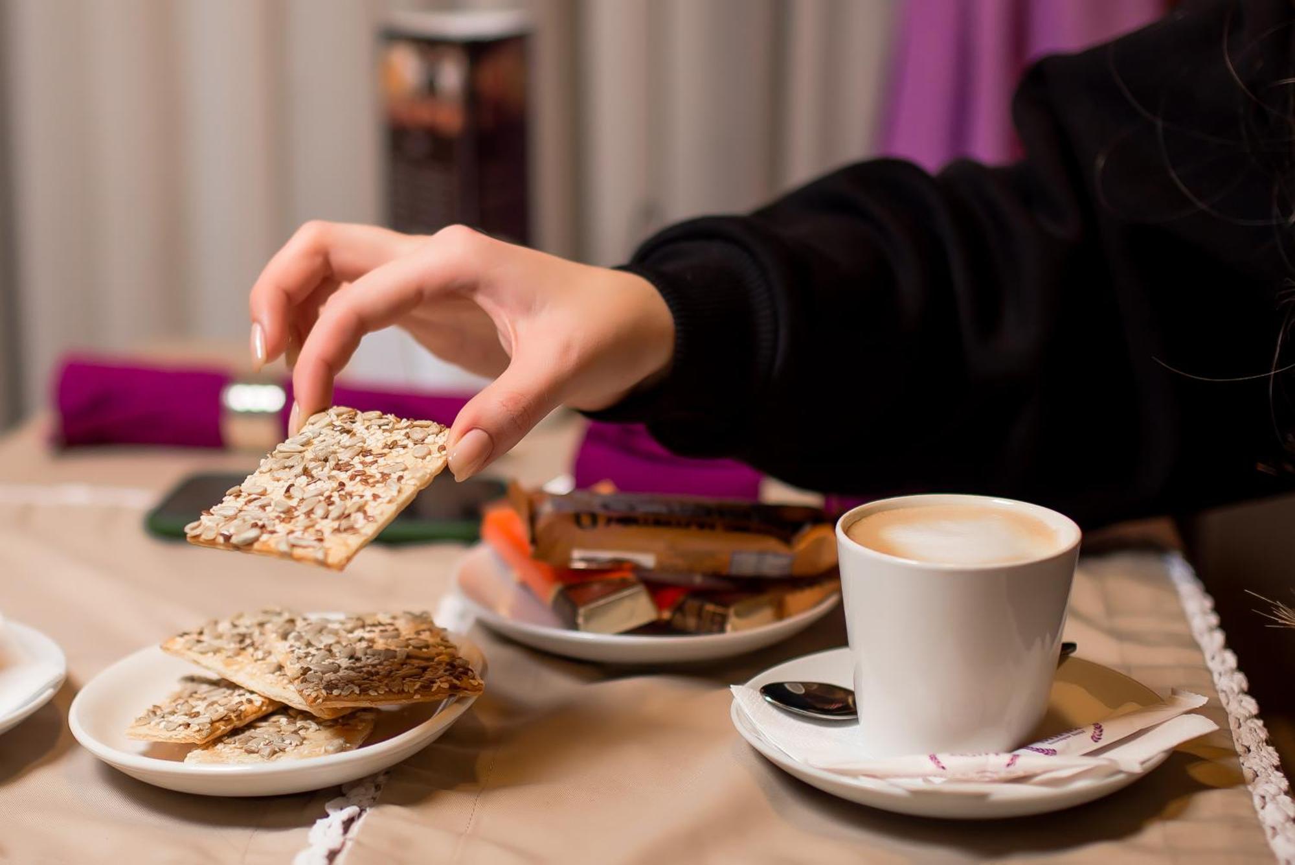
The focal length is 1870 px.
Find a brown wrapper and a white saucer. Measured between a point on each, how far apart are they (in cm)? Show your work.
Brown wrapper: at (676, 535), depth ≈ 78.7 cm
White saucer: at (954, 795), depth ≈ 60.7 cm
Difference in the image plane ≈ 11.5 cm
Depth difference = 78.7 - 60.7 = 18.0 cm
Total distance = √(difference in the image plane² + depth difference²) = √(11.5² + 18.0²) = 21.4 cm
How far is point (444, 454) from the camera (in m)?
0.678
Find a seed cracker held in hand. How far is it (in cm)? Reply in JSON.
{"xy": [326, 488], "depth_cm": 66.2}
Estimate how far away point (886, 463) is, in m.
0.906
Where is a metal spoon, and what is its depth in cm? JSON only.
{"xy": [833, 697], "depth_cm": 68.0}
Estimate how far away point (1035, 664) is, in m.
0.632
